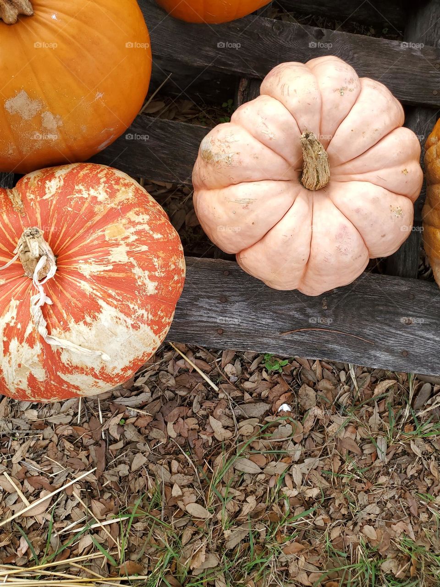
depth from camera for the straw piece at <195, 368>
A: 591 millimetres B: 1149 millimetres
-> B
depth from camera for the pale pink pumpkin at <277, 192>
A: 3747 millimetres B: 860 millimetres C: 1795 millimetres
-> B
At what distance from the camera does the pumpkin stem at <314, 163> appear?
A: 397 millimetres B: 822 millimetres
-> B
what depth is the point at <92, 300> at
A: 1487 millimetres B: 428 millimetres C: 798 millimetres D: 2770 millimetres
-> C
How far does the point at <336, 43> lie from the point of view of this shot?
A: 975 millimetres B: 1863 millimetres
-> A
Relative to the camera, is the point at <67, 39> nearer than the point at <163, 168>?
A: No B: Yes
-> B
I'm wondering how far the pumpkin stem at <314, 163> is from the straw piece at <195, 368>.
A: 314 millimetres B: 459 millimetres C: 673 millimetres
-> B
